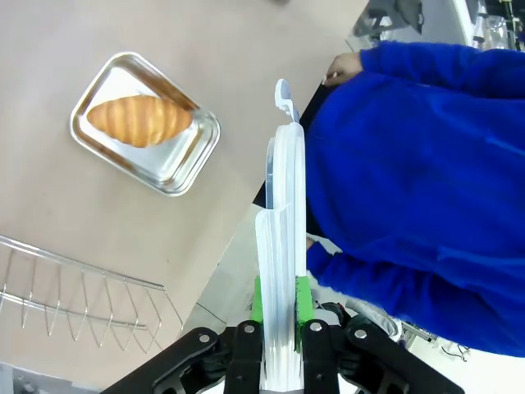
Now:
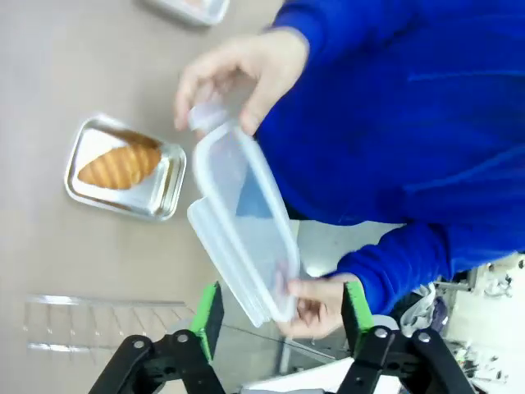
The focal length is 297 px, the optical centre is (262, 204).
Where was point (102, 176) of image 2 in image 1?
[117, 123]
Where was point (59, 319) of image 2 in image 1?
[20, 268]
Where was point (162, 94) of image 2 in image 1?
[216, 52]
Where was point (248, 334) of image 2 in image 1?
[207, 313]
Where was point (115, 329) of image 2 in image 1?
[79, 294]
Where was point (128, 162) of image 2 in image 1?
[152, 116]
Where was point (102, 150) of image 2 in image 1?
[127, 94]
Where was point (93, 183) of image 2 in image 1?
[104, 129]
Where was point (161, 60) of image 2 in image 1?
[227, 13]
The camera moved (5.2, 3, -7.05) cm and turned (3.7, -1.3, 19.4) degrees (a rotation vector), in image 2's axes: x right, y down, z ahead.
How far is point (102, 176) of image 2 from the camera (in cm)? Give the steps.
Same point in image 1: (117, 123)
Lens distortion: too large to triangulate
Depth by eye ≈ 41.4 cm
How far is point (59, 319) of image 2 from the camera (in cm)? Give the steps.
Same point in image 1: (20, 268)
Lens distortion: too large to triangulate
Depth by eye ≈ 38.7 cm
